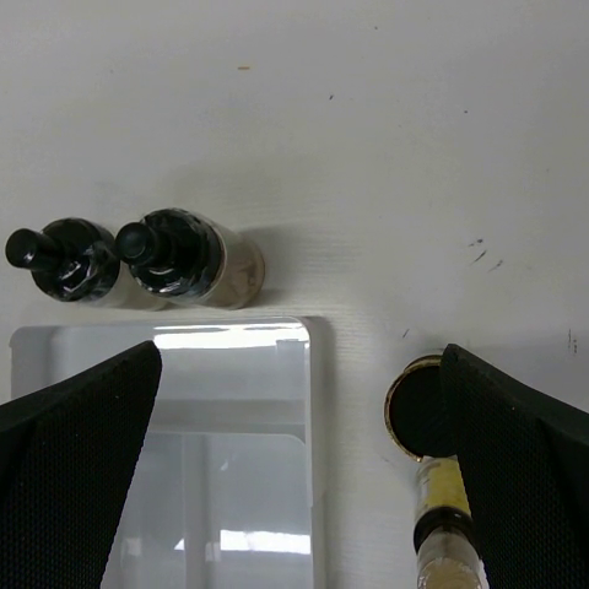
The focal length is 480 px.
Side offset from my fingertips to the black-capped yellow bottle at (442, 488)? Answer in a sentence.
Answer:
Measured sideways from the fingers, the position of the black-capped yellow bottle at (442, 488) is 0.081 m to the right.
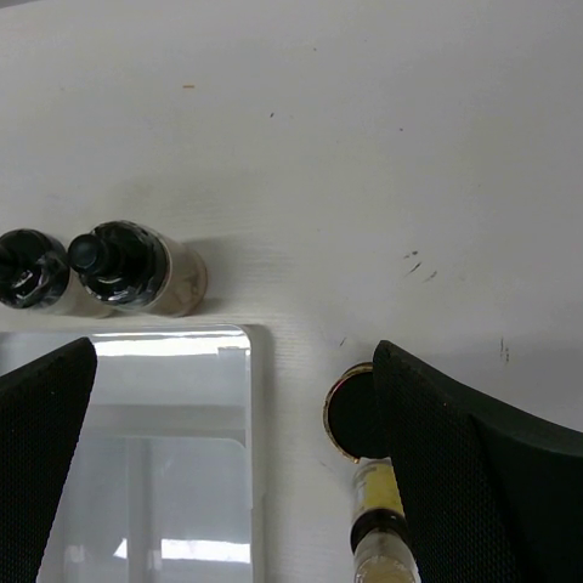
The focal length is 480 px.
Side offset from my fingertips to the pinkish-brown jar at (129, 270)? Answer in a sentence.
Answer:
Measured sideways from the fingers, the position of the pinkish-brown jar at (129, 270) is 0.074 m to the left.
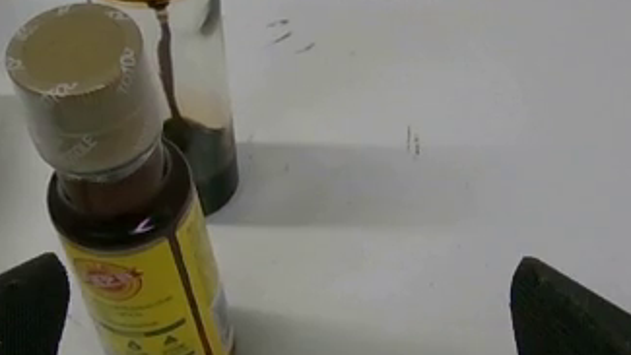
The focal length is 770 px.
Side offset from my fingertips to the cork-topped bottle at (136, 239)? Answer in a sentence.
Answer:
Measured sideways from the fingers, the position of the cork-topped bottle at (136, 239) is 0.036 m to the left.
